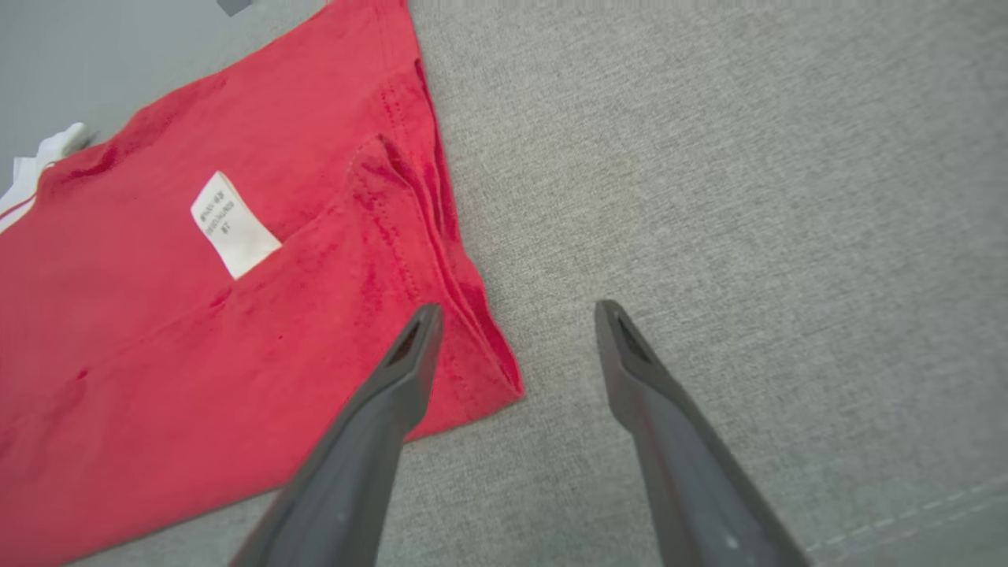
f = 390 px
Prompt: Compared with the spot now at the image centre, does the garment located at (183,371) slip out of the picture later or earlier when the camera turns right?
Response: earlier

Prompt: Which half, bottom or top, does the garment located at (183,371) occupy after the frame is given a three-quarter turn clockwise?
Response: bottom

